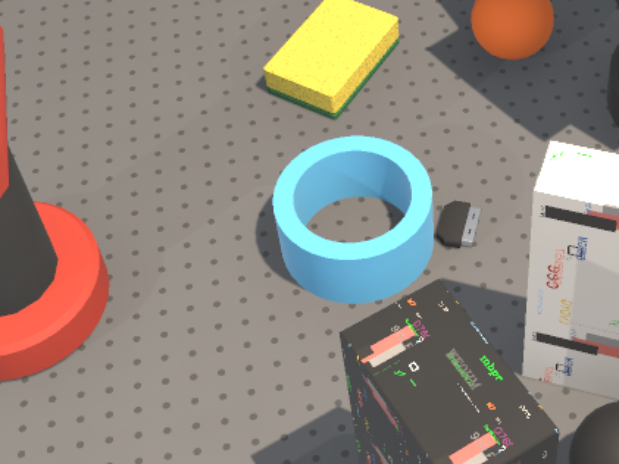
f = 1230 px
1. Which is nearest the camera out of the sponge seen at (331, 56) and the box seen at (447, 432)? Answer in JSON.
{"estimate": "box"}
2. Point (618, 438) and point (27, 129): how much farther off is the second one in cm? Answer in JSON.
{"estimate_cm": 27.3}
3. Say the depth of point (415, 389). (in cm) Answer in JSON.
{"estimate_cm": 54.5}
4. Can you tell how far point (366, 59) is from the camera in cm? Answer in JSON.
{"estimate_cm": 89.5}
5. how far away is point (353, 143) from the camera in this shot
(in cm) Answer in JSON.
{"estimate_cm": 81.3}
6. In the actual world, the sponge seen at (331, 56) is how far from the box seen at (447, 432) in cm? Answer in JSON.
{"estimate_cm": 42.4}
